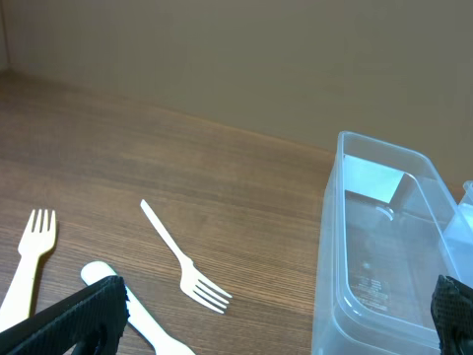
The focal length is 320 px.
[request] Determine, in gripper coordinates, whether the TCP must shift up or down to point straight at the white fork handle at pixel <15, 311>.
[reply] Move down.
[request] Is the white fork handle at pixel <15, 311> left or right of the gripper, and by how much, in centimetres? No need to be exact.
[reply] About 19 centimetres to the left, I think.
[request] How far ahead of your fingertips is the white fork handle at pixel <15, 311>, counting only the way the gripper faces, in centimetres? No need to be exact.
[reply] Close to 9 centimetres.
